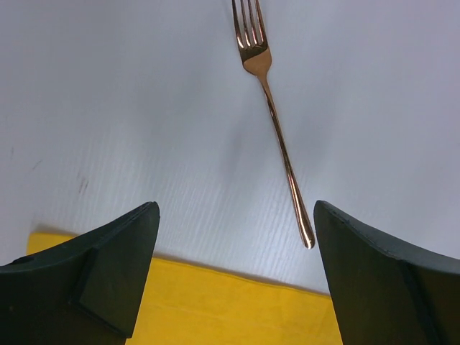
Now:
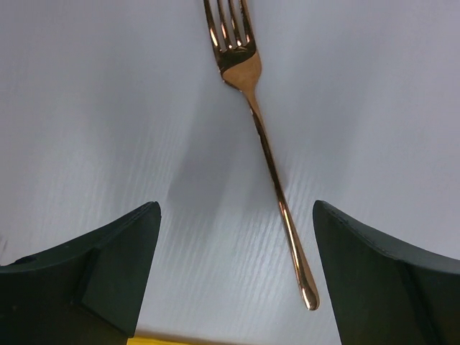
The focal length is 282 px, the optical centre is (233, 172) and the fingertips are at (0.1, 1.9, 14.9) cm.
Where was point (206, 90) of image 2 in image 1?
[232, 76]
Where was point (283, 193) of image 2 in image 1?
[290, 166]
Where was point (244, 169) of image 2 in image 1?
[257, 143]
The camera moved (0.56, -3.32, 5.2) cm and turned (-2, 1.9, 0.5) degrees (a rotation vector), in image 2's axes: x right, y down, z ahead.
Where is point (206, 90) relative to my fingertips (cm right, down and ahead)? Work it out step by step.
Match in image 1: (232, 76)
Lens distortion: small
Without the rotation = (232, 76) rotated by (2, -1.9, -0.5) degrees = (222, 65)
Shift in y = 65 - 90 = -25 px
Pixels from centre = 65 - 172 = -107 px
Depth = (focal length · move down - pixels from centre · move ahead) / shift = (282 · (-3.32) - (-107) · 5.2) / (-25) = (-936.24 - (-556.4)) / (-25) = -379.84 / (-25) = 15.2 cm
Right of the camera = (x - centre x) · depth / focal length = (206 - 233) · 15.2 / 282 = -1.5 cm
Down from the camera = (y - centre y) · depth / focal length = (90 - 172) · 15.2 / 282 = -4.4 cm
From the fingertips = (right, down, depth) - fingertips = (-1.5, -4.4, 15.2) - (0.1, 1.9, 14.9) = (-1.6, -6.3, 0.3) cm
Between the fingers? no
